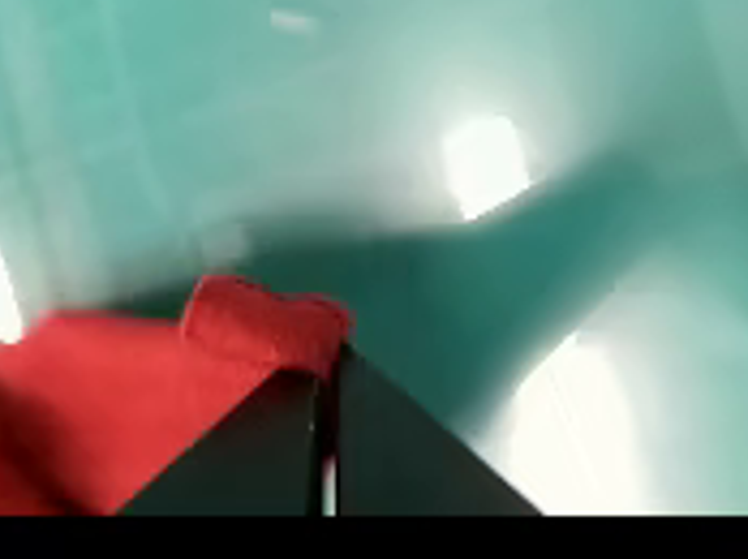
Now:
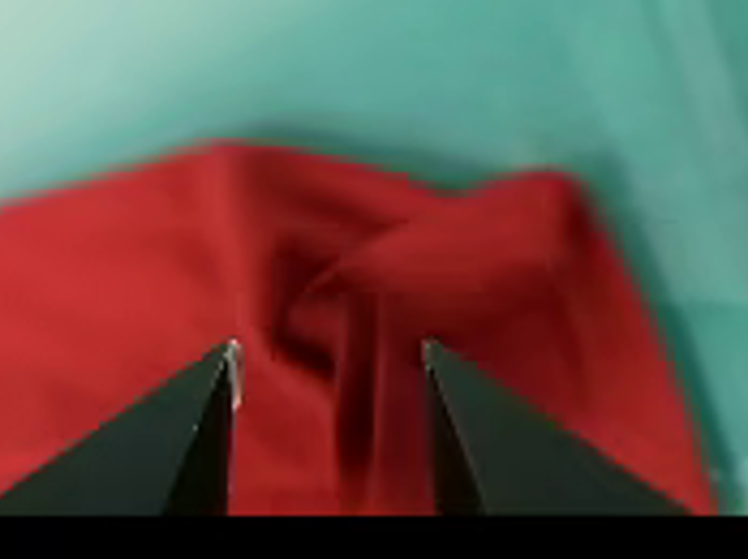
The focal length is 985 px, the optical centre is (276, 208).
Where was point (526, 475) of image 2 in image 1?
on the gripper
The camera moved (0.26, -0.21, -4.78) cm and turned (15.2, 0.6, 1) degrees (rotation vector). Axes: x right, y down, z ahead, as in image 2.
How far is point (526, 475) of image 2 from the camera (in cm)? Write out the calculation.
Match in image 1: it moves with the camera, so can't triangulate
Depth ≈ 11.4 cm
